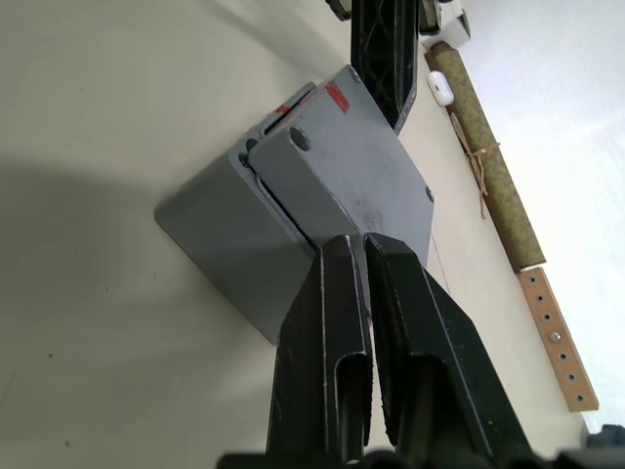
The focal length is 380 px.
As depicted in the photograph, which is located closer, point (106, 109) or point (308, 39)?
point (106, 109)

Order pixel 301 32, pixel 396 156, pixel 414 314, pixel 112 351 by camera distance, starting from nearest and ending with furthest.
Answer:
pixel 414 314 → pixel 112 351 → pixel 396 156 → pixel 301 32

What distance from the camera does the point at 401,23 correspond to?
16.7cm

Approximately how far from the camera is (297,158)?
0.097 m

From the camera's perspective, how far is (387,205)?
0.129 m

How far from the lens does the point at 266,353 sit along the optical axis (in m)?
0.125

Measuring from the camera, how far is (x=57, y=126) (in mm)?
98

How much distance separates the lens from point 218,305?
0.117 metres

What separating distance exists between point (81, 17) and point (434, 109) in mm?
480

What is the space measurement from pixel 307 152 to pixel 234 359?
0.210 ft

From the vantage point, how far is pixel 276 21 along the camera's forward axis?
0.706 feet

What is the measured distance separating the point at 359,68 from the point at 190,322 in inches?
5.29

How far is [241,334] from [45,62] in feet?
0.307

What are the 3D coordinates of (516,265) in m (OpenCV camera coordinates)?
(0.298, 0.048, 0.558)

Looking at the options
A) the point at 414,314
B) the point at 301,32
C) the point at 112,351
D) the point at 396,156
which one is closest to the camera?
the point at 414,314

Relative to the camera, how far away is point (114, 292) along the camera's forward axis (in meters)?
0.095

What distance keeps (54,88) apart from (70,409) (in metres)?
0.080

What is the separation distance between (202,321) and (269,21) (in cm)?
17.1

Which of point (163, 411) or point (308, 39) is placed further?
point (308, 39)

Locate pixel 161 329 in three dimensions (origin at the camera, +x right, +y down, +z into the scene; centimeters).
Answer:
(-3.9, 2.5, 10.1)

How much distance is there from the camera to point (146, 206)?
0.109 metres

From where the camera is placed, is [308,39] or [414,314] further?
[308,39]

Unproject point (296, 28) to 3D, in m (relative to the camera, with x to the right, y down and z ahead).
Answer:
(-0.009, -0.123, 0.232)
